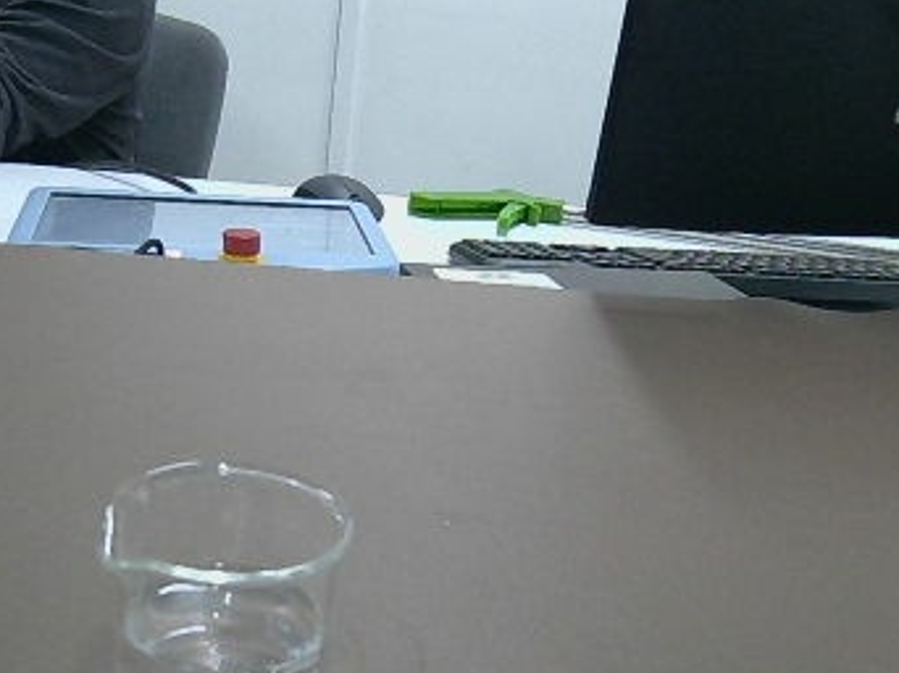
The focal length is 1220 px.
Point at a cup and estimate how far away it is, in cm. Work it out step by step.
Location: (203, 632)
Opposite edges: (123, 630), (318, 656)
Size in pixels = √((318 − 123)² + (656 − 630)²) = 197 px
True size ≈ 3.9 cm
Distance = focal length × true size / size in pixels = 1220 × 3.9 / 197 = 24.2 cm
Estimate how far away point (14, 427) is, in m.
0.422
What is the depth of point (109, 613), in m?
0.319
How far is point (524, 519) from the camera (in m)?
0.394
